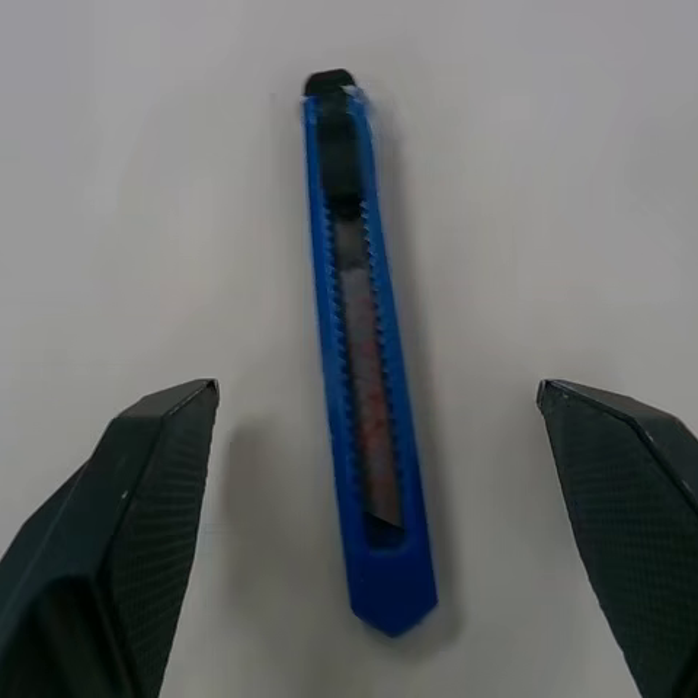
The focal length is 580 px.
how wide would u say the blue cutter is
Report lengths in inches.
0.6
